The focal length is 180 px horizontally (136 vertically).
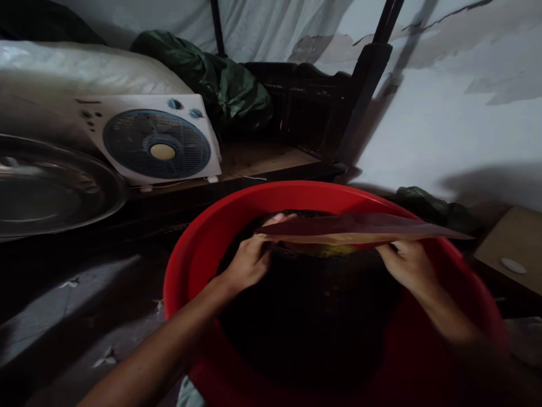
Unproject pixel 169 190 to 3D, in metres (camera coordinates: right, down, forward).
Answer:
(-0.391, -0.066, 0.692)

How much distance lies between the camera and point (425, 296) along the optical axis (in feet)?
0.778

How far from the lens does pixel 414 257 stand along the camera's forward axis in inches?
9.62

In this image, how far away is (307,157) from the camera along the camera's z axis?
0.979m

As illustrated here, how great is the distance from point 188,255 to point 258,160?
2.429 feet

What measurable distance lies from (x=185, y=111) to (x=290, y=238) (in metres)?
0.598

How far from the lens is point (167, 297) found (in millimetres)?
309

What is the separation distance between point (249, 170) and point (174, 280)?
639 millimetres

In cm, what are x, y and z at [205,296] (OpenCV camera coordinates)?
(-9.1, 17.5, 25.5)

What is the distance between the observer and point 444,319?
0.227 metres

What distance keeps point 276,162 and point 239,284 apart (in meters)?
0.813

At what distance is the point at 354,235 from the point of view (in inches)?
7.06

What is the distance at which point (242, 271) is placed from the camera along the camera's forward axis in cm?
24.8

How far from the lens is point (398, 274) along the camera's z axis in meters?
0.254

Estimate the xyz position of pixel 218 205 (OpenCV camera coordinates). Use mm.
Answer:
(-140, 9, 479)

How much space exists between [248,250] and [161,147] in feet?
1.750

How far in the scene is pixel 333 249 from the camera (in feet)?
0.861

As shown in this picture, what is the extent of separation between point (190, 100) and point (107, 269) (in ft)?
3.967
